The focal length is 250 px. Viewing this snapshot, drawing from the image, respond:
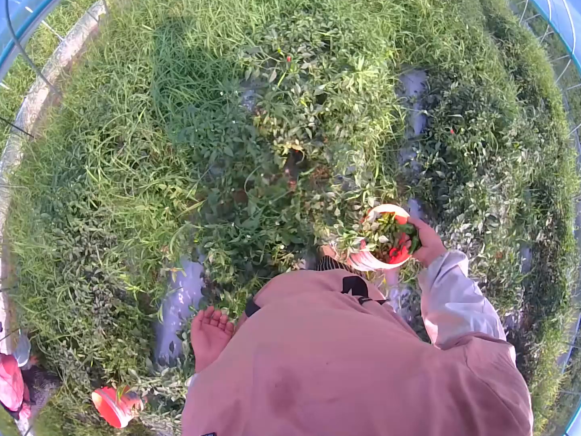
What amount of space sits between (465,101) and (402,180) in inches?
33.71

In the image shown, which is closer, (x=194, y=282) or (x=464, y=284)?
(x=464, y=284)

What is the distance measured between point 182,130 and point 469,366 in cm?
116.1

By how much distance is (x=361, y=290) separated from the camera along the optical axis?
0.41 meters

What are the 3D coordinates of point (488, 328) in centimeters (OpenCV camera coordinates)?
(27.6, 15.6, 23.3)

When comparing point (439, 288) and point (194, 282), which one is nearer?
point (439, 288)

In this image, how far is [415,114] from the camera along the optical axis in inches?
56.09

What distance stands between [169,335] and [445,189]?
5.886 ft

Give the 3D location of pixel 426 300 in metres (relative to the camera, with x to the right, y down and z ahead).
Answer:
(0.278, 0.171, 0.428)

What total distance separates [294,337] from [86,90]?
5.896 feet

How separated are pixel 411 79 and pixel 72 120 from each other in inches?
102.64

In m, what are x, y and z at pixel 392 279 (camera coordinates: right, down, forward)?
(0.594, 0.360, 1.311)

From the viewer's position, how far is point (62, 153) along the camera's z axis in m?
0.89

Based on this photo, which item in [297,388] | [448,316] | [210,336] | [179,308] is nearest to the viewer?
[297,388]

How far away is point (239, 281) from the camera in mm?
933

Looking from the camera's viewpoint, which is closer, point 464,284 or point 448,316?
point 448,316

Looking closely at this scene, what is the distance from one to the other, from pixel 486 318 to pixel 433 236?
0.872 ft

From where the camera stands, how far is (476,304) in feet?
1.00

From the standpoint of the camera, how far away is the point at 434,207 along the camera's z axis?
51.77 inches

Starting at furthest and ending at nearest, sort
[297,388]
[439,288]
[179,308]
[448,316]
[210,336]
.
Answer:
[179,308] > [210,336] > [439,288] > [448,316] > [297,388]

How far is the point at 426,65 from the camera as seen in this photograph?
4.781 feet

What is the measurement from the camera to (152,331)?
119.9cm

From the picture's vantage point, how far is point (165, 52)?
1.04 metres
